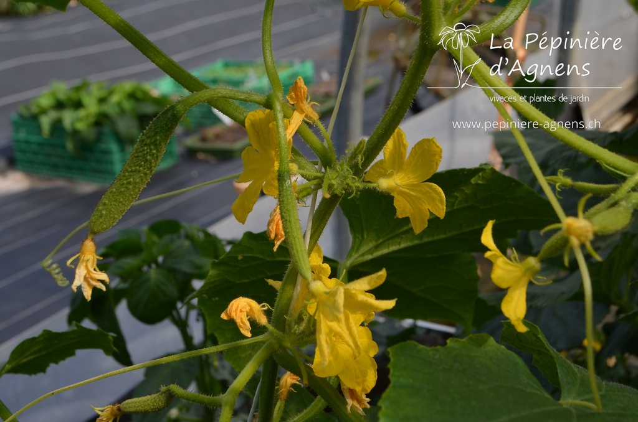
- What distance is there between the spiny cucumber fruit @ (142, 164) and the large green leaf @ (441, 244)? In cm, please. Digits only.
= 21.6
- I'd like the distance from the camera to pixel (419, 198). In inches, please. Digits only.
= 17.5
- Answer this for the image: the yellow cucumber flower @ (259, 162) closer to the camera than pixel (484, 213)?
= yes
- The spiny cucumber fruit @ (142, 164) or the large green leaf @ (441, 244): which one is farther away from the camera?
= large green leaf
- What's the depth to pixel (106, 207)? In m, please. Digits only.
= 0.416
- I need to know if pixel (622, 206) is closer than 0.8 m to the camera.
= yes
